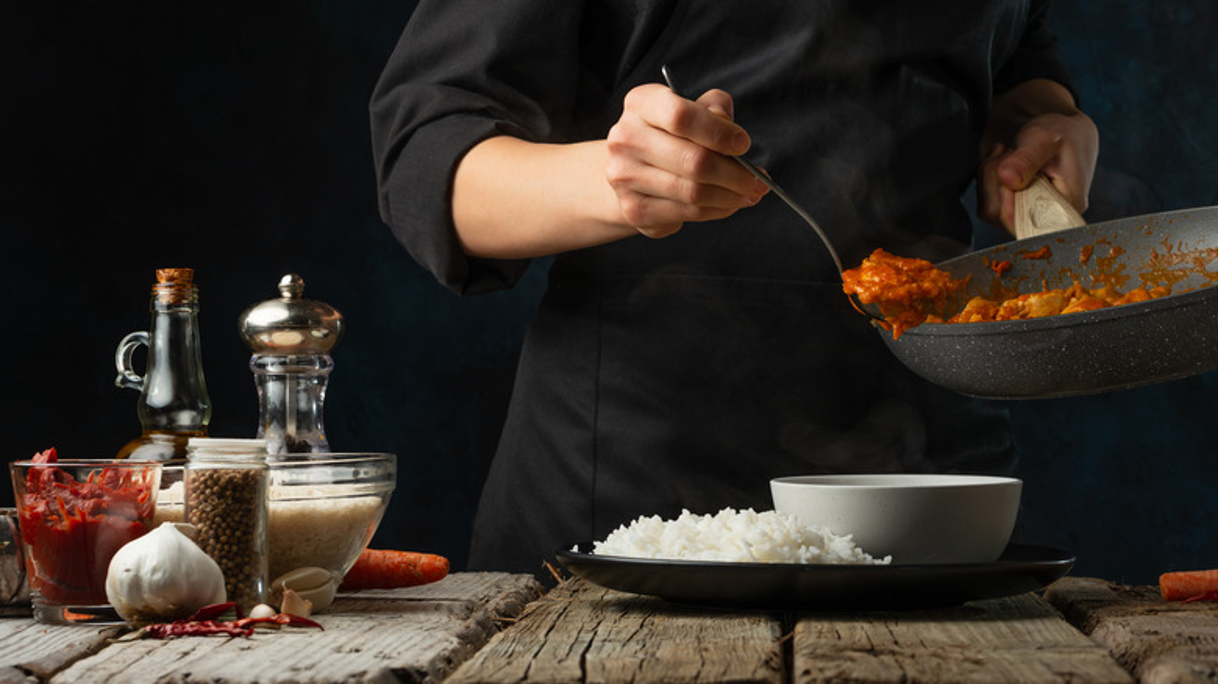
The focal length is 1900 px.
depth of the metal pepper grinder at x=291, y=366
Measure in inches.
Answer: ~46.0 in
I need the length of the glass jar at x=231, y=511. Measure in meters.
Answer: ~0.095 m
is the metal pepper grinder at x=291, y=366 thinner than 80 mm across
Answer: Yes
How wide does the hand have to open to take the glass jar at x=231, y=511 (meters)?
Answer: ~0.044 m
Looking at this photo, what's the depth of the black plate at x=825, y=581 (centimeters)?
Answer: ~97.6 cm
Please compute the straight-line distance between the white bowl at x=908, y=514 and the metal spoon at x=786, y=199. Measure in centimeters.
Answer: ~20.6 cm
